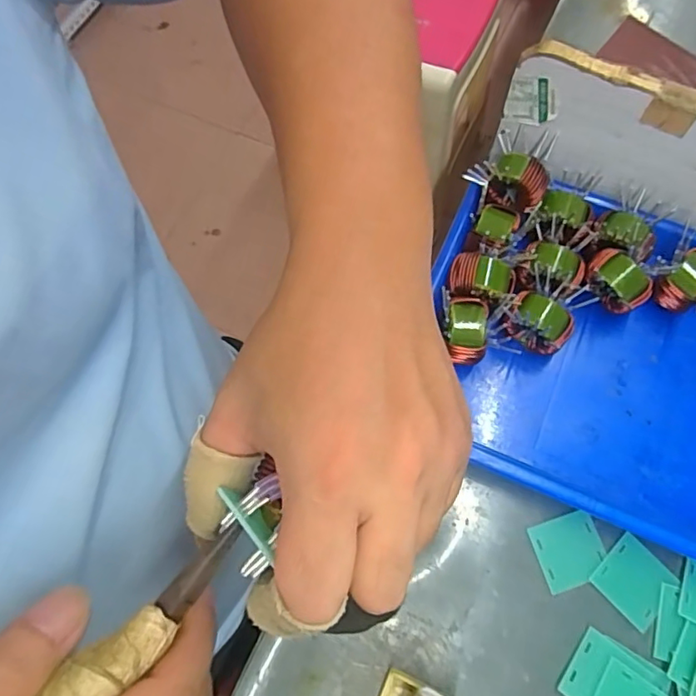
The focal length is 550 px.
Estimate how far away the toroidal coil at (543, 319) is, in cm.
41.5
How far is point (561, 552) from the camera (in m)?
0.379
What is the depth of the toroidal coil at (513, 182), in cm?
43.3
